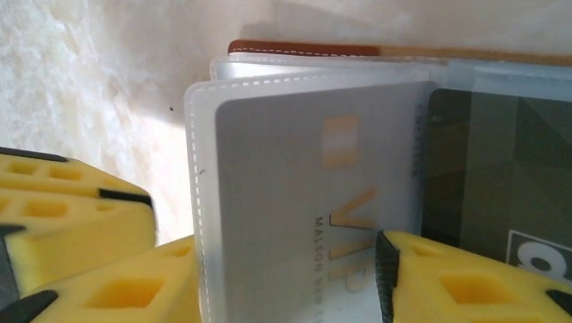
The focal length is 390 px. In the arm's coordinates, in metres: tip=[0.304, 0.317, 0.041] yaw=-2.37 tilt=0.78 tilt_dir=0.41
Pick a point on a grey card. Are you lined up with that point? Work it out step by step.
Grey card: at (309, 189)
Going straight down, the gripper lands at: (302, 250)
Offset right in the image ≈ 0.008 m
Offset up in the image ≈ 0.020 m
Image right, in the arm's axes = (cos(yaw), sin(yaw)) = (cos(-2.37), sin(-2.37)) = (-0.717, -0.697)
Image up, in the arm's axes = (-sin(yaw), cos(yaw)) = (0.697, -0.717)
Move = offset right * image right + offset up * image up = 0.008 * (-0.717, -0.697) + 0.020 * (0.697, -0.717) = (0.008, -0.020) m
Goal = tip + move = (0.304, 0.317) + (0.008, -0.020) = (0.312, 0.297) m
Length of the move = sqrt(0.008^2 + (-0.020)^2) = 0.022 m
Lined up (within 0.02 m)? 0.022 >= 0.02, so no
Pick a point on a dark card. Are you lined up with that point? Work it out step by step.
Dark card: at (515, 170)
Going straight down, the gripper lands at: (302, 250)
Offset right in the image ≈ 0.040 m
Offset up in the image ≈ 0.024 m
Image right, in the arm's axes = (cos(yaw), sin(yaw)) = (cos(-2.37), sin(-2.37)) = (-0.717, -0.697)
Image up, in the arm's axes = (-sin(yaw), cos(yaw)) = (0.697, -0.717)
Move = offset right * image right + offset up * image up = 0.040 * (-0.717, -0.697) + 0.024 * (0.697, -0.717) = (-0.012, -0.045) m
Goal = tip + move = (0.304, 0.317) + (-0.012, -0.045) = (0.292, 0.272) m
Length of the move = sqrt((-0.012)^2 + (-0.045)^2) = 0.047 m
Lined up (within 0.02 m)? 0.047 >= 0.02, so no
